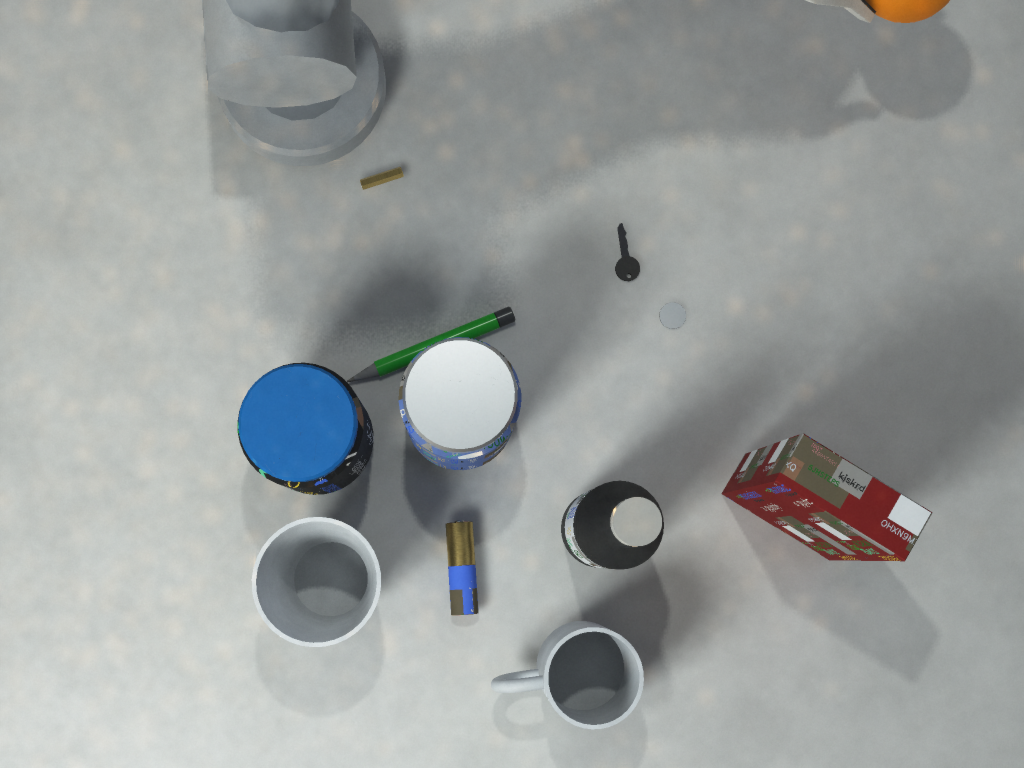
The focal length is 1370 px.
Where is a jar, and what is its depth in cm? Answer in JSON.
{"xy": [305, 429], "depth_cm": 92.7}
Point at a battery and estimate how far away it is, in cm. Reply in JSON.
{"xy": [461, 568], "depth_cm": 103.4}
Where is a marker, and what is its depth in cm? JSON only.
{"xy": [409, 352], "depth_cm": 106.1}
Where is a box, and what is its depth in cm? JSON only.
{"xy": [826, 502], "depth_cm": 88.6}
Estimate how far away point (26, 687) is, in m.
1.031
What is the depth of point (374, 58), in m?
1.067
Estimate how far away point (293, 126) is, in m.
1.058
